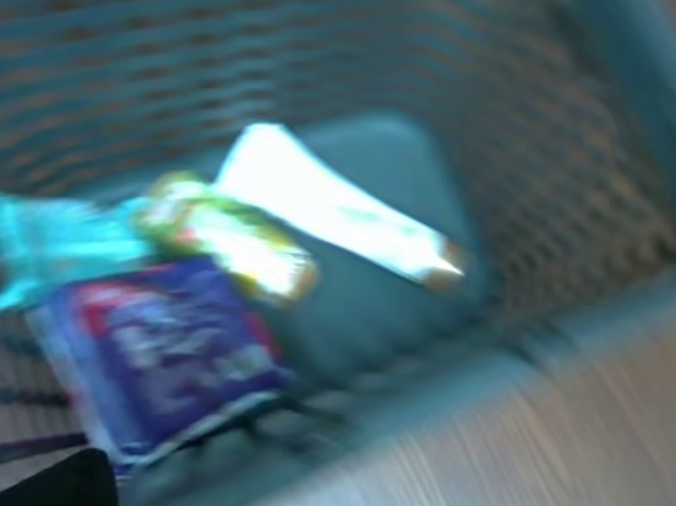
### How far in front of the tool tip does the basket at pixel (x=503, y=99) sit along the gripper's axis, ignoring sideways offset?
0.382 m.

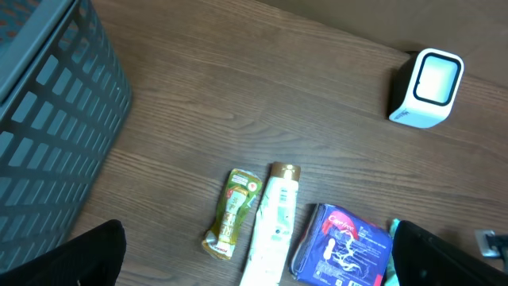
### How far in front of the tool tip does the grey basket at pixel (x=66, y=94) sit along the gripper's axis, ignoring sideways offset?
0.180 m.

